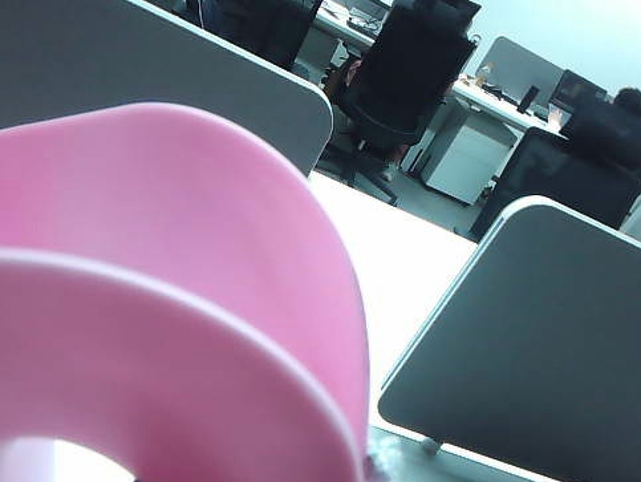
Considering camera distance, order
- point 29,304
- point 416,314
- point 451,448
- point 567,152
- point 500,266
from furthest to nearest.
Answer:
point 567,152, point 416,314, point 451,448, point 500,266, point 29,304

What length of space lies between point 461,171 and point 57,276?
3.957 metres

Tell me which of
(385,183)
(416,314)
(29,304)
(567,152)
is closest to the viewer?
(29,304)

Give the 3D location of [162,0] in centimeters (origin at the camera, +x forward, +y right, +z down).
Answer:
(311.7, -81.5, -124.1)

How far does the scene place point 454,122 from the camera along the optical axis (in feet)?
12.429

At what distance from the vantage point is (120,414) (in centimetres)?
8.2

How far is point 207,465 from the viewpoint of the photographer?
8.2 centimetres

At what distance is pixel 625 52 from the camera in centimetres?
360.5

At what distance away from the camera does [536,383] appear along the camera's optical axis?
685 millimetres

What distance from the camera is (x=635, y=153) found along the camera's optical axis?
197.8 centimetres

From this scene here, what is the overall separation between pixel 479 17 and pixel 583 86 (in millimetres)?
740

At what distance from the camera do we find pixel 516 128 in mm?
3675

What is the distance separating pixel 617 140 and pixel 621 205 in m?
0.217

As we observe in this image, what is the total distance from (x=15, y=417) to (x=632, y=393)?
2.451 feet

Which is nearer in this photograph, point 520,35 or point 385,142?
point 385,142

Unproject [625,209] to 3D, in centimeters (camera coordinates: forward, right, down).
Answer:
(200.6, 101.5, -10.6)

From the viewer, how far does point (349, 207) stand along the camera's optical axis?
1.252m

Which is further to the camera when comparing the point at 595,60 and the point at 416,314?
the point at 595,60

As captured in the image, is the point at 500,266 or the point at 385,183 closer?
the point at 500,266

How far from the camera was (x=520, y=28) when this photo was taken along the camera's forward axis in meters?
3.582

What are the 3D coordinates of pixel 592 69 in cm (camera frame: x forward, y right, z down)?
(365.8, 165.5, -104.2)

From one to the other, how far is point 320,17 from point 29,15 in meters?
2.968

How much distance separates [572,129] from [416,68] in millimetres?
1175
